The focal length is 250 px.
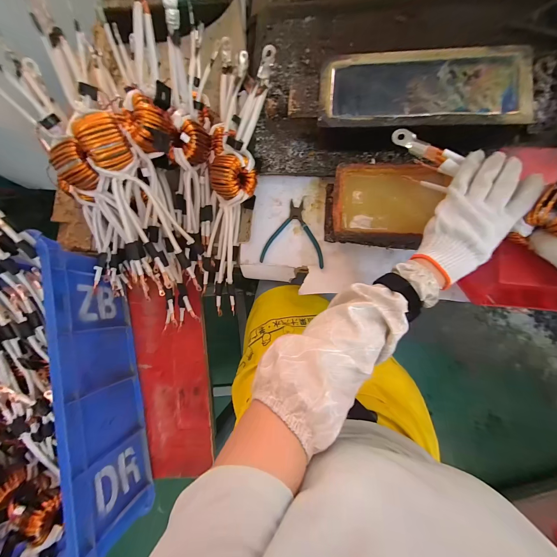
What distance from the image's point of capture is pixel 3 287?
487 mm

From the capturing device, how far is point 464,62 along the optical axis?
1.403 feet

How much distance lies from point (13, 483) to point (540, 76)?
1239 millimetres

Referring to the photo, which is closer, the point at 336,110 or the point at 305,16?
the point at 336,110

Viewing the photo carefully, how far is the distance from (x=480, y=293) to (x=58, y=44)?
0.75m

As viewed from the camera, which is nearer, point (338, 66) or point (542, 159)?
point (542, 159)

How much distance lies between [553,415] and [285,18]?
1.84 m

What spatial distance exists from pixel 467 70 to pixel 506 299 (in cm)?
38.7

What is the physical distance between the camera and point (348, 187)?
18.39 inches

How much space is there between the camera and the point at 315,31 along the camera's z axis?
0.56m

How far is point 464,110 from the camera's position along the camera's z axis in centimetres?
41.9

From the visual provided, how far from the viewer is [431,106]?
1.404 feet

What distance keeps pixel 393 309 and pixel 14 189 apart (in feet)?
6.25

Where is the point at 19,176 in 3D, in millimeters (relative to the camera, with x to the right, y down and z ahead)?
(-1338, -529, 1300)

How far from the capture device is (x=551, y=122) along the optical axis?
0.41 m

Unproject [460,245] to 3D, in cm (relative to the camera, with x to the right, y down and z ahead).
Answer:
(21.9, -3.9, 30.2)

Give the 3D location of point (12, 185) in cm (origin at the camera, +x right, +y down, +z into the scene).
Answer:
(-138.2, -48.1, 130.7)

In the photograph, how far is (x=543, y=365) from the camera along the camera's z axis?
1.19 meters

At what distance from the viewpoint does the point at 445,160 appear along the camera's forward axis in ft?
1.11

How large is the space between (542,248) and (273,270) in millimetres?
400

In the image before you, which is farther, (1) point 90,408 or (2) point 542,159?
(1) point 90,408

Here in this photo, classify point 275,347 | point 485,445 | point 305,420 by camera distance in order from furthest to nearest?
1. point 485,445
2. point 275,347
3. point 305,420

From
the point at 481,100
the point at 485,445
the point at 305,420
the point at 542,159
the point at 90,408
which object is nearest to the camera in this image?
the point at 305,420
